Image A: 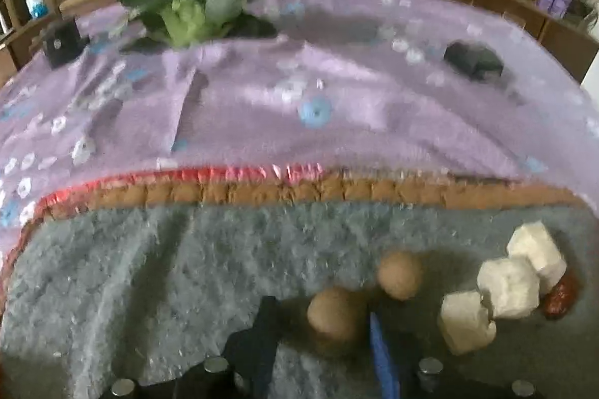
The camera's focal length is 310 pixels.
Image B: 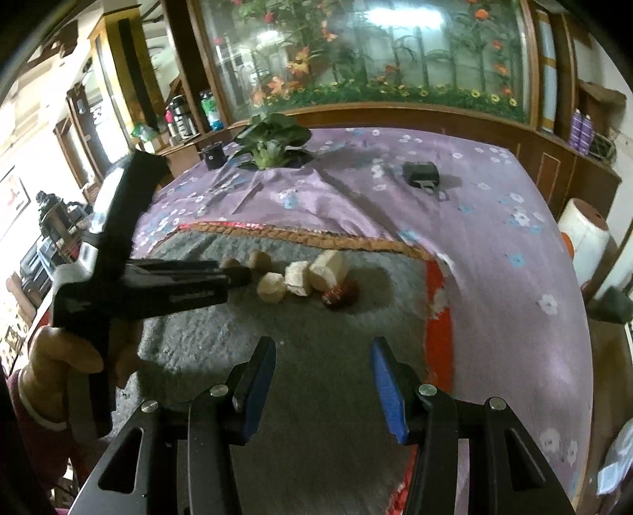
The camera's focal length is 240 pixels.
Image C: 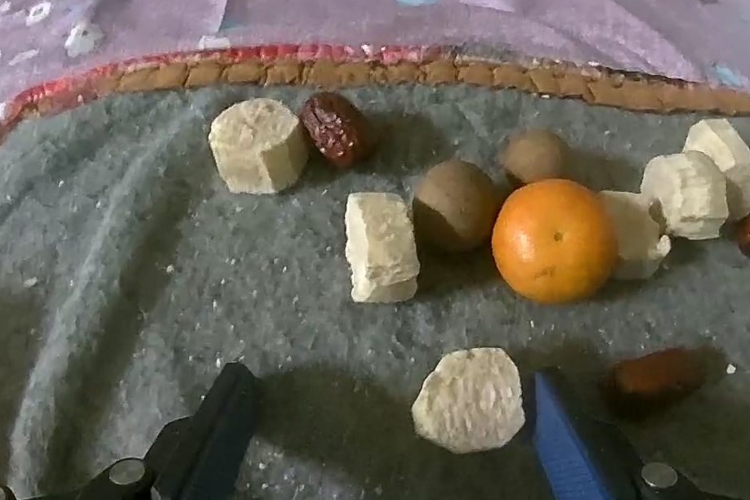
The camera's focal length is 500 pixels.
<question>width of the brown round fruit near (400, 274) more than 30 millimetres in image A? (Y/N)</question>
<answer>N.</answer>
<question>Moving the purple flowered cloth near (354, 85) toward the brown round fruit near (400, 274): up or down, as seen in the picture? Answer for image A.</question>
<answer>down</answer>
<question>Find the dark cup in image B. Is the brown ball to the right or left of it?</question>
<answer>right</answer>
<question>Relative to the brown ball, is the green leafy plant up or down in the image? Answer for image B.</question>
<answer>up</answer>
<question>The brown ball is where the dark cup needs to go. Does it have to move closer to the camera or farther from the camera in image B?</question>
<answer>closer</answer>
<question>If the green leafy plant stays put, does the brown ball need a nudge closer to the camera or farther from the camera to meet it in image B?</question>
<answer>farther</answer>
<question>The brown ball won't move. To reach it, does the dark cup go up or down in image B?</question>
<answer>down</answer>
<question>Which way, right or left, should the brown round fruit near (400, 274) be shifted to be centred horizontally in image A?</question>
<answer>left</answer>
